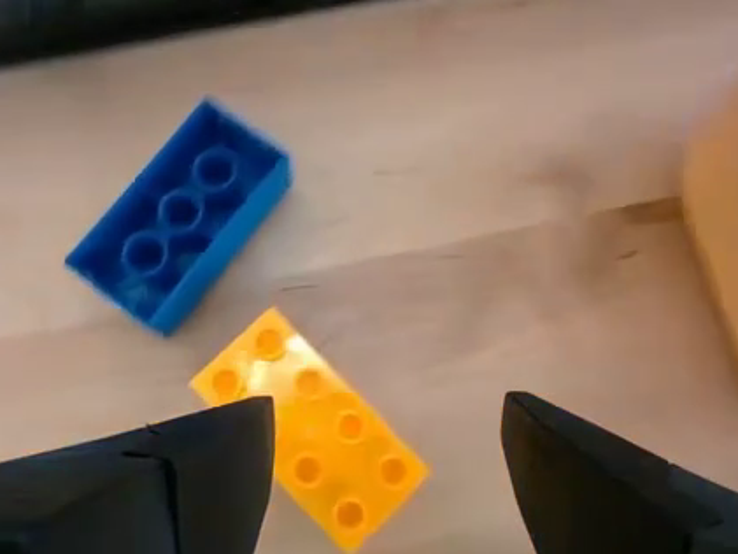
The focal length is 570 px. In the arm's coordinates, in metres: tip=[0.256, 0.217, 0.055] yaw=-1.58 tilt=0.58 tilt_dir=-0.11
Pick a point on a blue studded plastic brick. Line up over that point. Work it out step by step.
Blue studded plastic brick: pixel (179, 214)
Spot straight below the gripper: (365, 428)
Error right in the image ≈ -0.055 m
Error up in the image ≈ 0.064 m
Image right, in the arm's axes = (cos(yaw), sin(yaw)) = (cos(-1.58), sin(-1.58)) = (-0.009, -1.000)
Image up, in the arm's axes = (-sin(yaw), cos(yaw)) = (1.000, -0.009)
Move = error right · image right + error up · image up = -0.055 · (-0.009, -1.000) + 0.064 · (1.000, -0.009) = (0.064, 0.054) m
Goal = tip + move = (0.256, 0.217) + (0.064, 0.054) = (0.320, 0.271) m
Distance to move = √(0.064² + 0.054²) = 0.084 m
Lined up before moving (within 0.02 m)? 0.084 ≥ 0.02, so no
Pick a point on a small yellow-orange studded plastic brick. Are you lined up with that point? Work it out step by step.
Small yellow-orange studded plastic brick: pixel (312, 430)
Spot straight below the gripper: (365, 428)
Error right in the image ≈ -0.014 m
Error up in the image ≈ 0.000 m
Image right, in the arm's axes = (cos(yaw), sin(yaw)) = (cos(-1.58), sin(-1.58)) = (-0.009, -1.000)
Image up, in the arm's axes = (-sin(yaw), cos(yaw)) = (1.000, -0.009)
Move = error right · image right + error up · image up = -0.014 · (-0.009, -1.000) + 0.000 · (1.000, -0.009) = (0.000, 0.014) m
Goal = tip + move = (0.256, 0.217) + (0.000, 0.014) = (0.256, 0.231) m
Distance to move = √(0.000² + 0.014²) = 0.014 m
Lined up (within 0.02 m)? 0.014 < 0.02, so yes
